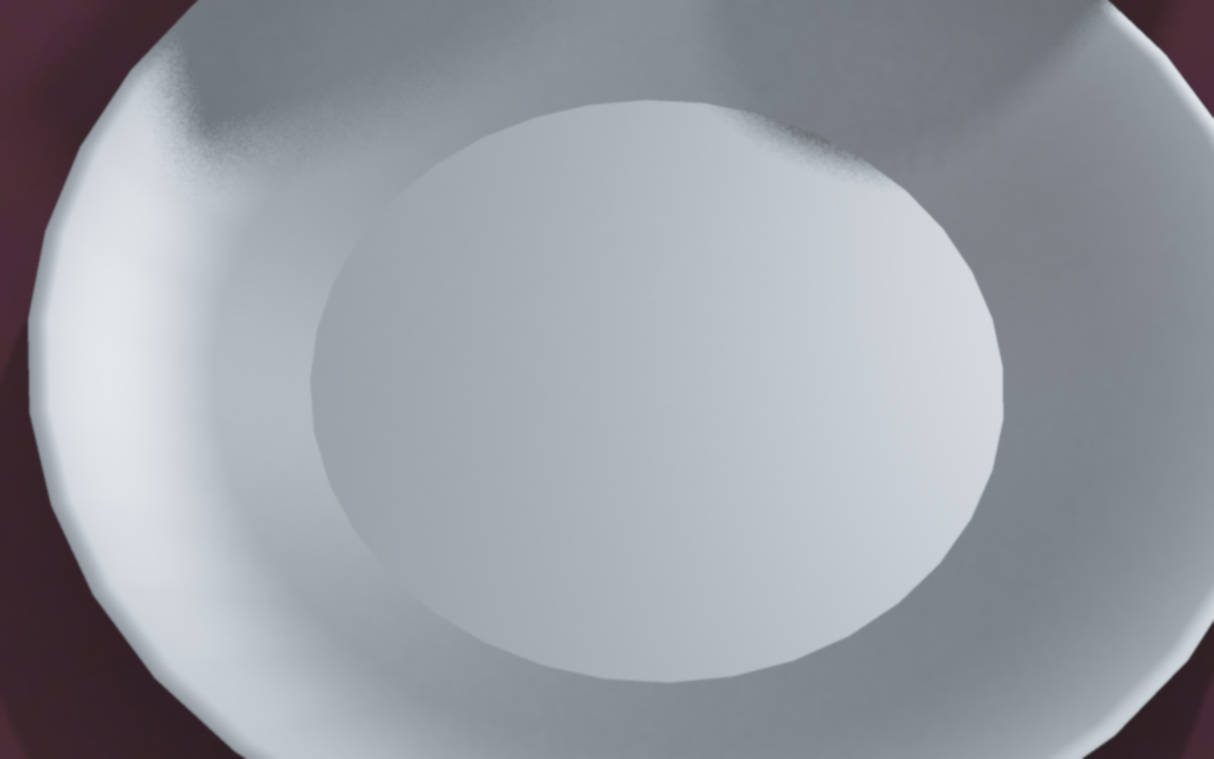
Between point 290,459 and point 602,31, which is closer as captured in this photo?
point 290,459

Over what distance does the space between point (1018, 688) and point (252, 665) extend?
106 mm

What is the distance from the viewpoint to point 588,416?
1.608ft

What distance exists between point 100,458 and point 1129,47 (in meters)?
0.17

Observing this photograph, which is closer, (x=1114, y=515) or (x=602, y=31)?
(x=1114, y=515)

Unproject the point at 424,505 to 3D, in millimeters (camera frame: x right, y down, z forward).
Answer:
(-27, 18, 482)

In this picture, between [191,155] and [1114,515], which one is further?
[191,155]

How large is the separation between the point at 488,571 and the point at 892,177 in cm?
9.4

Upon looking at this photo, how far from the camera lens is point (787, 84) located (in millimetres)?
522

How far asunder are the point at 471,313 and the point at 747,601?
65mm

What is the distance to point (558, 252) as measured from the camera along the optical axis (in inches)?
19.94

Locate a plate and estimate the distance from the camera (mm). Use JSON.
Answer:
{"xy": [641, 376], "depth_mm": 494}

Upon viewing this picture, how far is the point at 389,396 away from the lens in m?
0.49

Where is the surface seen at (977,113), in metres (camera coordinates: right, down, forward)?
(0.058, -0.042, 0.513)

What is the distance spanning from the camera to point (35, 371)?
0.47m

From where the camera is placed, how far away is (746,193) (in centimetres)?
51.3

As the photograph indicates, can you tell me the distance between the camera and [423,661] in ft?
1.52

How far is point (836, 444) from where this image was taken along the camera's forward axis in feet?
1.60
